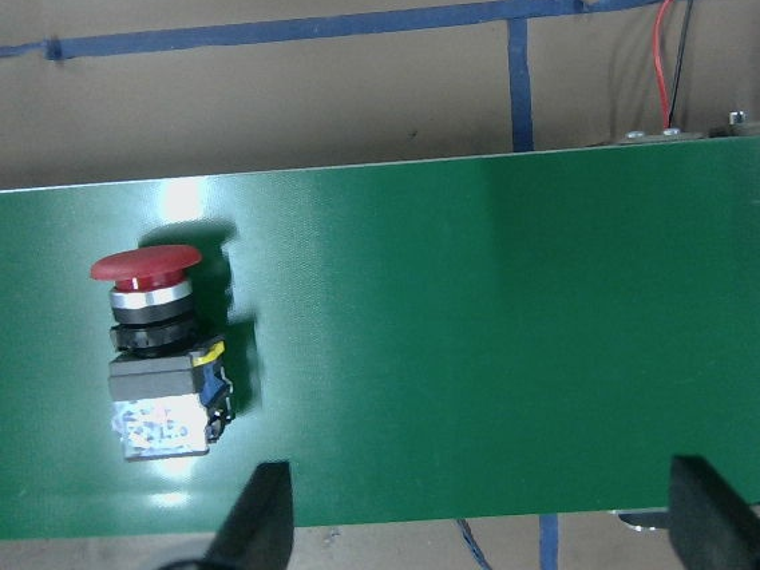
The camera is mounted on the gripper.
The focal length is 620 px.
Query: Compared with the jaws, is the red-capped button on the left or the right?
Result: I'd say left.
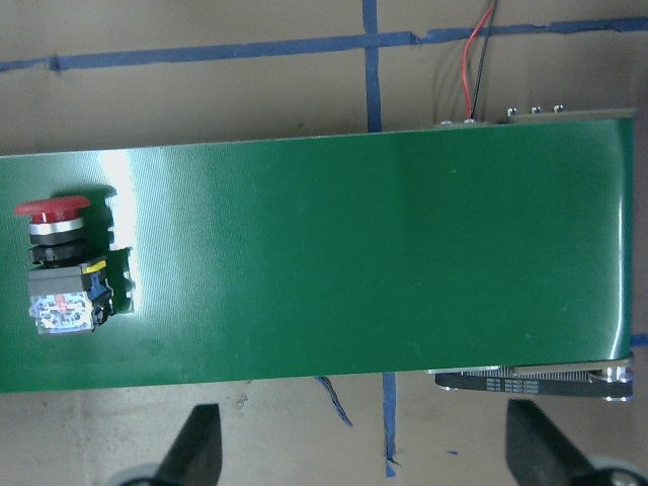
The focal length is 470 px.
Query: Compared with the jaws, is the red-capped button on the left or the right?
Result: I'd say left.
